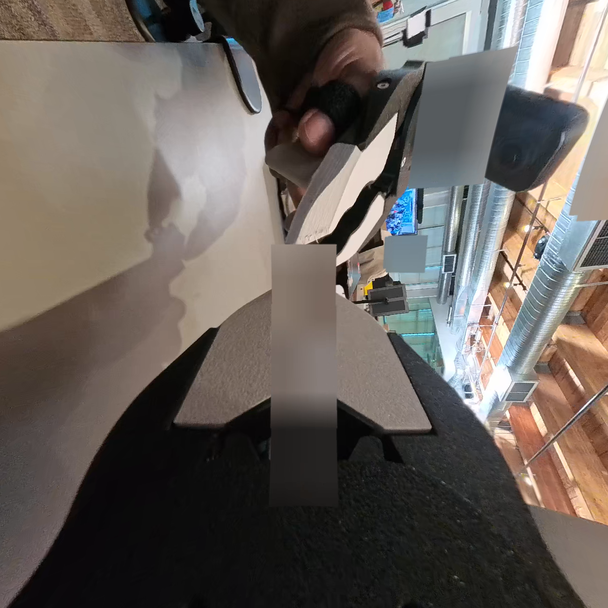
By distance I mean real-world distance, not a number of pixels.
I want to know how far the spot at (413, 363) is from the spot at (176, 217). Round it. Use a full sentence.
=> The straight-line distance between the spot at (413, 363) and the spot at (176, 217) is 19 cm.
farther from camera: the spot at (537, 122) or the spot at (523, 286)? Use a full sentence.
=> Of the spot at (537, 122) and the spot at (523, 286), the more distant from the viewpoint is the spot at (523, 286).
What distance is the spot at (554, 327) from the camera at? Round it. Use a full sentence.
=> The spot at (554, 327) appears at a camera distance of 296 cm.
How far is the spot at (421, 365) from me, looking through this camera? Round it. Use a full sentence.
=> Measured from the camera, the spot at (421, 365) is 8 cm away.
